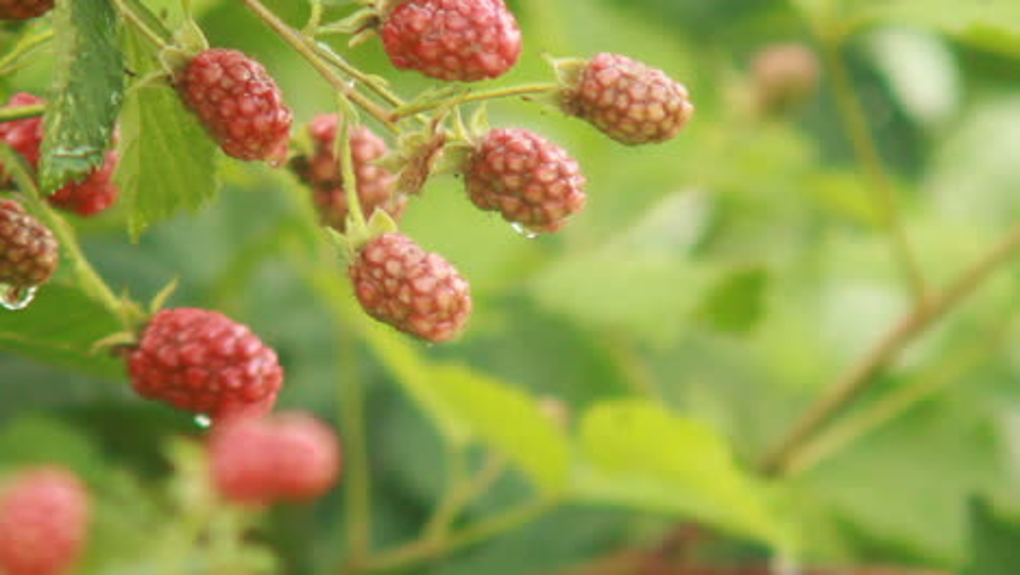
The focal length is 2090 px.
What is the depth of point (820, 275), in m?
0.535
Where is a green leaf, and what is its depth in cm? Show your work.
Position in the image: (668, 469)
Opposite edges: (580, 430), (787, 536)
Apparent size = √((787 - 580)² + (536 - 430)²) = 233 px
True size ≈ 4.3 cm
Depth = focal length × true size / apparent size = 2090 × 4.3 / 233 = 38.6 cm
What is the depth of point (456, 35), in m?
0.250
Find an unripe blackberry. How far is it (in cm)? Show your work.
Position in the image: (205, 364)
Opposite edges: (134, 347), (282, 384)
Apparent size = √((282 - 134)² + (384 - 347)²) = 153 px
True size ≈ 1.9 cm
Depth = focal length × true size / apparent size = 2090 × 1.9 / 153 = 26.0 cm
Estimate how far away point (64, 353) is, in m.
0.275
